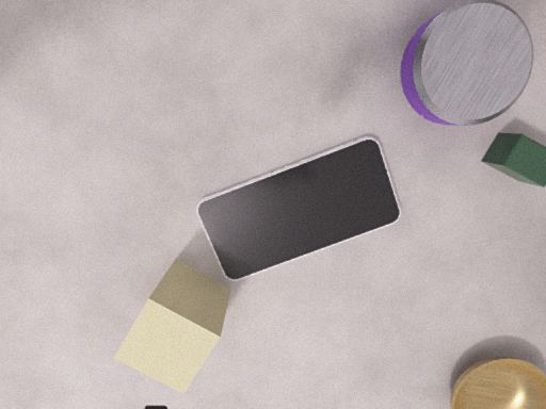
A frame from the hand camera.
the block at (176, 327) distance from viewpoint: 25.7 cm
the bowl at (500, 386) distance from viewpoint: 35.4 cm
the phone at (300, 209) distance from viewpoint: 31.0 cm
